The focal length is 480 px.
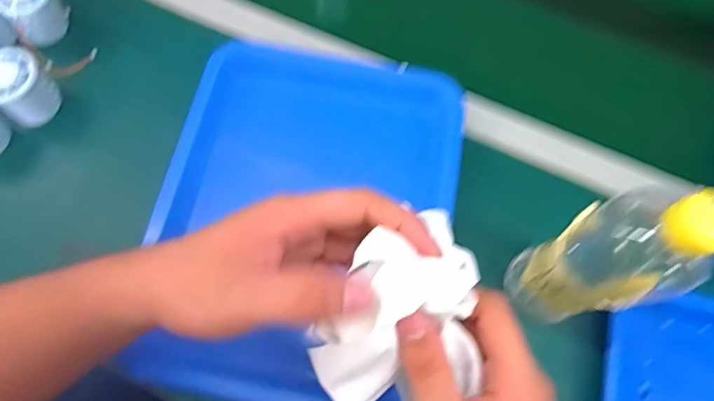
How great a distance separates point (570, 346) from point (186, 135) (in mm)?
402

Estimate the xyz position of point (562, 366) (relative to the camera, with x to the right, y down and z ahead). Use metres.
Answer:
(0.182, 0.148, 0.441)

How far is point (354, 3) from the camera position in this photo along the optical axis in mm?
1198

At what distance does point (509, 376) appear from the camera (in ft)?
0.801

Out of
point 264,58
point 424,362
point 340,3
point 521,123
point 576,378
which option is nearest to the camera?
point 424,362

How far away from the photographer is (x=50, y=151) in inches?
27.97

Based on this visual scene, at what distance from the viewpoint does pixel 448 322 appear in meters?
0.259

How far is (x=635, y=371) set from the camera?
0.429m

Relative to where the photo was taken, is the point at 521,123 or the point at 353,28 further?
the point at 353,28

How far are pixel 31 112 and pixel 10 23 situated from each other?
11.0cm

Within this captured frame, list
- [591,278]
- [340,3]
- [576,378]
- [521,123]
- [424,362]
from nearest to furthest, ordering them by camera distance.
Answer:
[424,362] < [591,278] < [576,378] < [521,123] < [340,3]

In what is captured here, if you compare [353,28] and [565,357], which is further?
[353,28]

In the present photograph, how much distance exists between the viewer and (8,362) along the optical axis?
273 millimetres

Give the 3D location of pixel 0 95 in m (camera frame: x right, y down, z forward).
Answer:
(-0.334, -0.099, 0.435)

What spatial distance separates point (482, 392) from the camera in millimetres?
261

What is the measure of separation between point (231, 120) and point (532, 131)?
1.355ft

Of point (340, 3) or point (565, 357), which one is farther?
point (340, 3)

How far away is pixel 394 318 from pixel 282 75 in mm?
355

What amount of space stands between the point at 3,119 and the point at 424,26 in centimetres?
99.5

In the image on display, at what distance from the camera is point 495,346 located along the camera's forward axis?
25.3cm

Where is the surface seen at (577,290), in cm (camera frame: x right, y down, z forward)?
(15.6, 6.3, 35.0)

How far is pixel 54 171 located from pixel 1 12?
328 millimetres

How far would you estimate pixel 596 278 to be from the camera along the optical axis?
331 mm
